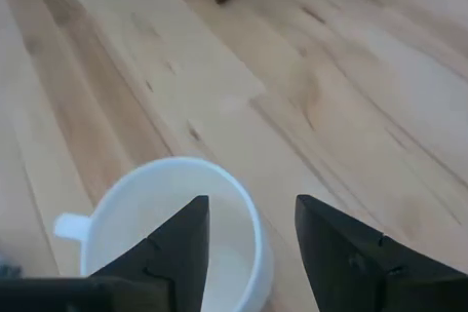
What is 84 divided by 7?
84 divided by 7 is 12.

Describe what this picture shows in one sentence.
A white mug sits on a light wooden surface, with the two dark fingers of a gripper reaching in from the bottom of the view.

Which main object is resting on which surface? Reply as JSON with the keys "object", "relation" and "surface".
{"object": "white mug", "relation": "on", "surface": "wooden surface"}

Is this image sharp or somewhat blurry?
The image is somewhat blurry, with little fine detail.

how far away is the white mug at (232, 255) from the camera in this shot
23.0 centimetres

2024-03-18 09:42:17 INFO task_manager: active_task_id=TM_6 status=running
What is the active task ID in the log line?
The active task ID is TM_6.

